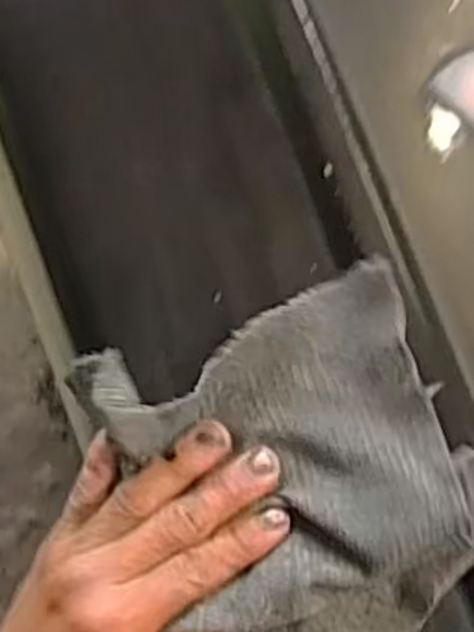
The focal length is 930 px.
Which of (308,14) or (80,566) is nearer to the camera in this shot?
(80,566)

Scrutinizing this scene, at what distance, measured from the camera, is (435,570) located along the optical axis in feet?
1.202

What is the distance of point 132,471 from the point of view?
37.7 cm

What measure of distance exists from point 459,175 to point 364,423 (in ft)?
0.381

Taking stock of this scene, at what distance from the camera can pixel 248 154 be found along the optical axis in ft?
1.357

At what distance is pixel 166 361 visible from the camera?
391 millimetres

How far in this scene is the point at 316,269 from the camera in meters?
0.398

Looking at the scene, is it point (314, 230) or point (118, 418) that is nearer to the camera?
point (118, 418)

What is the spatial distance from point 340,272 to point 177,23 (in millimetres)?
134

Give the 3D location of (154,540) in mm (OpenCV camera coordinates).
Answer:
(-33, 89, 360)

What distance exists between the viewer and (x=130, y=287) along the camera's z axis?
399mm

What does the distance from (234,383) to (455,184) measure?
0.422 feet

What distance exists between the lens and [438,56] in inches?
16.57

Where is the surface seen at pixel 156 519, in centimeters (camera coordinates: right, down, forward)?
(-3.2, 8.2, 36.4)

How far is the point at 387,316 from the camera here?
15.10 inches

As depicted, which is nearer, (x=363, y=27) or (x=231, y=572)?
(x=231, y=572)

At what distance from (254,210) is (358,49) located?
0.084m

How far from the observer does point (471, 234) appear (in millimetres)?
403

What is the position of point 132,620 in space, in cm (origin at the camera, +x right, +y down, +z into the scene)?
(-4.0, 11.6, 34.3)

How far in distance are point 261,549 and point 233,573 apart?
0.015 metres

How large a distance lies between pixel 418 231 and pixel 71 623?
21.7cm
